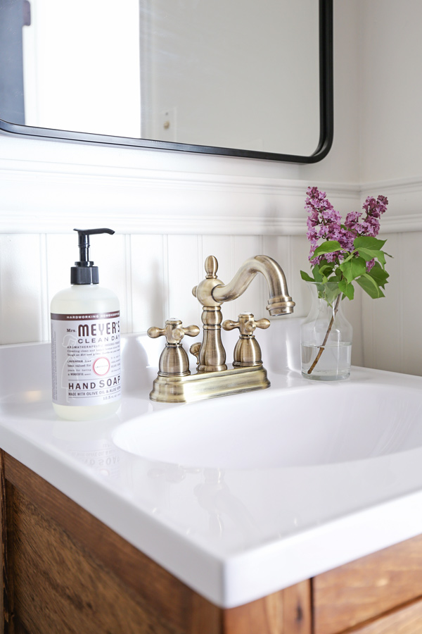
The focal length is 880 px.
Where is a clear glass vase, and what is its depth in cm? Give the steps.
Position in the image: (325, 336)
Opposite edges: (325, 283), (326, 380)
Apparent span = sqrt((326 - 325)**2 + (380 - 283)**2) = 97 px
Actual span ~ 12.0 cm
Depth = focal length * actual span / apparent span = 880 * 12.0 / 97 = 108.9 cm
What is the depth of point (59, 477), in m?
0.779
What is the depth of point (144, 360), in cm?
104.7
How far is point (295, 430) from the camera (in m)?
1.005
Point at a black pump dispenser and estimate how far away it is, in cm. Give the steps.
Position in the image: (84, 262)
Opposite edges: (81, 283), (91, 229)
Apparent span = sqrt((91 - 81)**2 + (283 - 229)**2) = 55 px
Actual span ~ 5.7 cm
Depth = focal length * actual span / apparent span = 880 * 5.7 / 55 = 91.2 cm
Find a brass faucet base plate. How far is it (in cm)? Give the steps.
Position in the image: (207, 385)
Opposite edges: (150, 394), (265, 377)
Apparent span = sqrt((265 - 150)**2 + (394 - 377)**2) = 116 px
Actual span ~ 13.1 cm
Depth = focal length * actual span / apparent span = 880 * 13.1 / 116 = 99.4 cm
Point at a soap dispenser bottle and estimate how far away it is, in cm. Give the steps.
Position in the image: (86, 342)
Opposite edges: (86, 230), (86, 419)
Apparent span = 419 - 230 = 189 px
Actual span ~ 19.1 cm
Depth = focal length * actual span / apparent span = 880 * 19.1 / 189 = 88.9 cm
